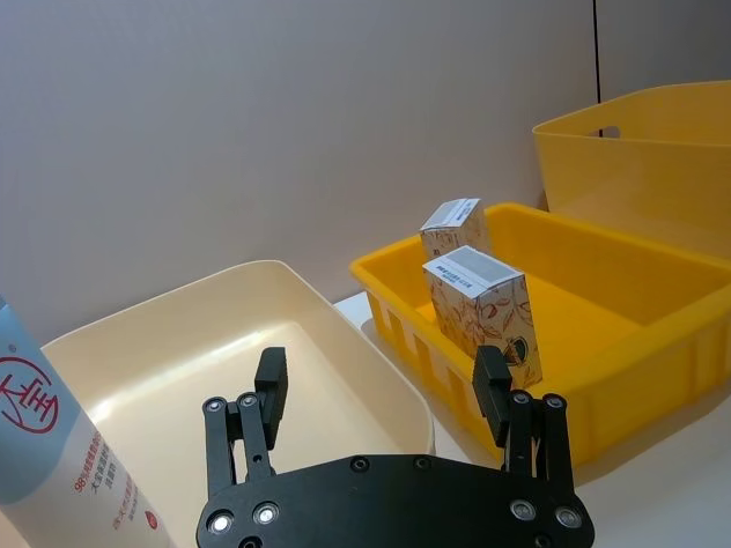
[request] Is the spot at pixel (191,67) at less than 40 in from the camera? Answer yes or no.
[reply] yes
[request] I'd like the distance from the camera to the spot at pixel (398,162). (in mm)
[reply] approx. 494 mm
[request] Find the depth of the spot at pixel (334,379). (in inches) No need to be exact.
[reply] approx. 15 in
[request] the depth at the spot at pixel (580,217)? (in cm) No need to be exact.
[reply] approx. 49 cm
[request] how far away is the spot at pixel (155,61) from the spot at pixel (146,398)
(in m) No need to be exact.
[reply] approx. 0.30 m
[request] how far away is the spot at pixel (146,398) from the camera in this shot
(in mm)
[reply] approx. 430 mm
